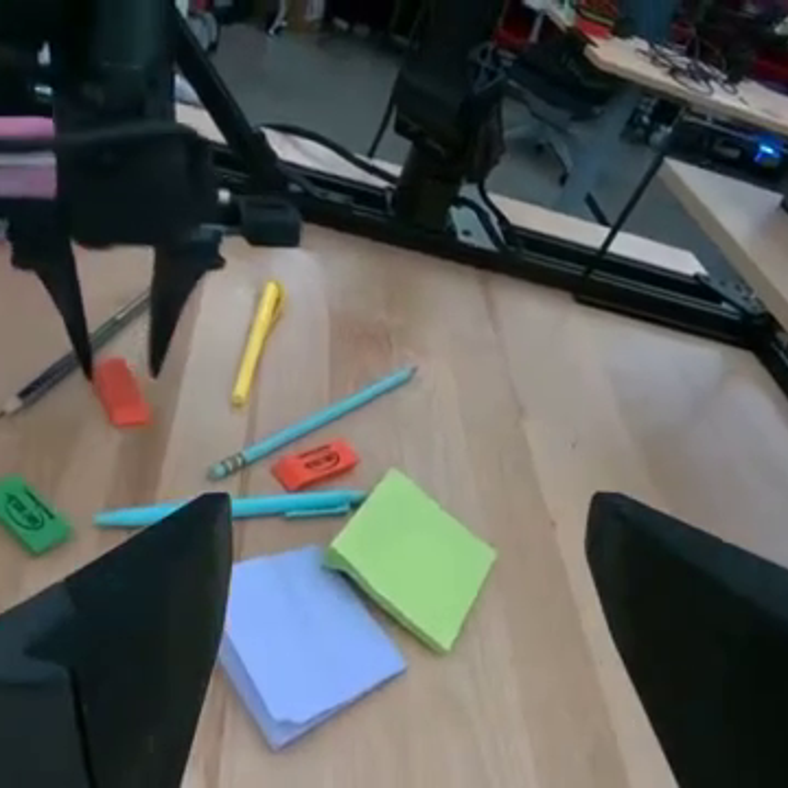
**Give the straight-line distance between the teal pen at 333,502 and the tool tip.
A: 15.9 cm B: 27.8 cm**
B

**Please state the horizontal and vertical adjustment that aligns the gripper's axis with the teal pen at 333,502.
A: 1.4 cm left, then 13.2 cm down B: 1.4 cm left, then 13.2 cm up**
A

